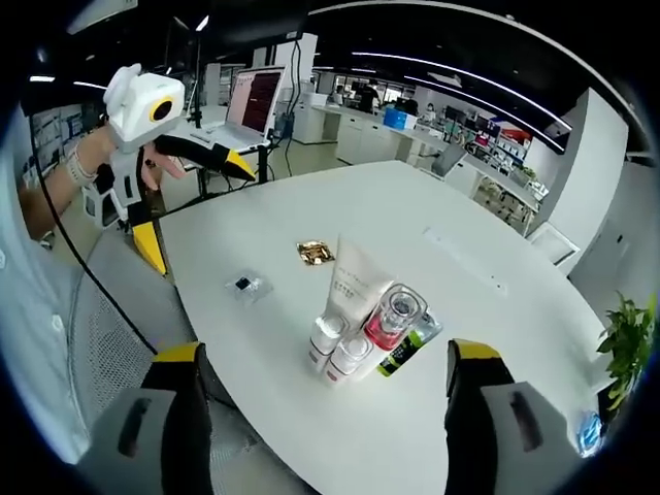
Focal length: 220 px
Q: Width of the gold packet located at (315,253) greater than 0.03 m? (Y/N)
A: Y
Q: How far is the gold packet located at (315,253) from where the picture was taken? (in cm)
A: It's about 44.0 cm away.
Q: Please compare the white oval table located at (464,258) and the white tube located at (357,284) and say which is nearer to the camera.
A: Closer: the white tube
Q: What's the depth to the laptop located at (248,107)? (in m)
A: Its depth is about 0.577 m.
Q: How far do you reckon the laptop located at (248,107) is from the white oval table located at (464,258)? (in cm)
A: Best guess: 80.6 cm.
